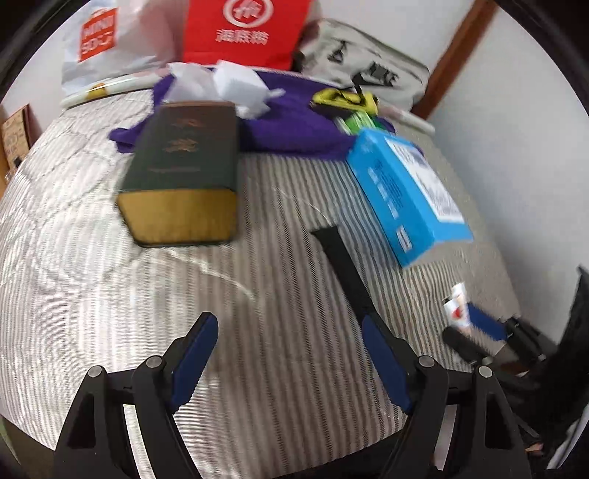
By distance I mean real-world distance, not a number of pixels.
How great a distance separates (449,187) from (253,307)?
17.26 inches

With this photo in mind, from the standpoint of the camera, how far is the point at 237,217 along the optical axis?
0.19 meters

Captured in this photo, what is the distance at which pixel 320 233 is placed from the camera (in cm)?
20.0

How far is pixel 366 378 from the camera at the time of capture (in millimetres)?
150

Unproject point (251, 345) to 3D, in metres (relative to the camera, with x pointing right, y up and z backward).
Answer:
(-0.027, -0.060, -0.142)

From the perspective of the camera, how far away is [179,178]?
0.11m

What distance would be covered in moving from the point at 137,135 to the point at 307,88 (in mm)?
307

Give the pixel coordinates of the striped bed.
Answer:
(92, 280)

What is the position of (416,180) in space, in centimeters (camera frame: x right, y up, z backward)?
(12.3, 7.4, -18.9)

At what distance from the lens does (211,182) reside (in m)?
0.12

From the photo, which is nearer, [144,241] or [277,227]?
[144,241]

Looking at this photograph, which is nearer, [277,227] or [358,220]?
[277,227]

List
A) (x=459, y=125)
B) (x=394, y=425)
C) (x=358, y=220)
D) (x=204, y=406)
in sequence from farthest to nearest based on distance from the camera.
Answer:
(x=459, y=125), (x=358, y=220), (x=394, y=425), (x=204, y=406)

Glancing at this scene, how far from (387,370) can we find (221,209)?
124 mm

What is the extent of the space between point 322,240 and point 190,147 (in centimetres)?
13.1

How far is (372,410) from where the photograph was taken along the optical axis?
0.14 metres

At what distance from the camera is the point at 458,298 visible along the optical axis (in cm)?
16.1

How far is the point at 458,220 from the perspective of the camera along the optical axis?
185mm
